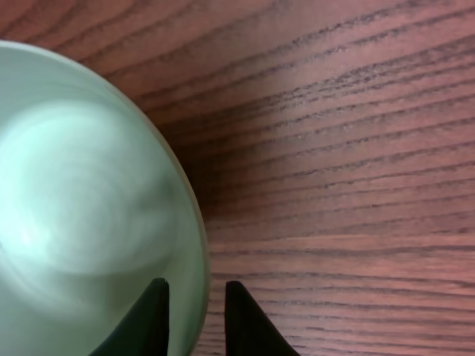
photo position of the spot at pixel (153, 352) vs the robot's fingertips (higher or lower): lower
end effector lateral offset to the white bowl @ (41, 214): left by 6.3 centimetres
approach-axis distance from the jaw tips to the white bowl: 3.9 centimetres
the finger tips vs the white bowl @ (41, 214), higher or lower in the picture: lower
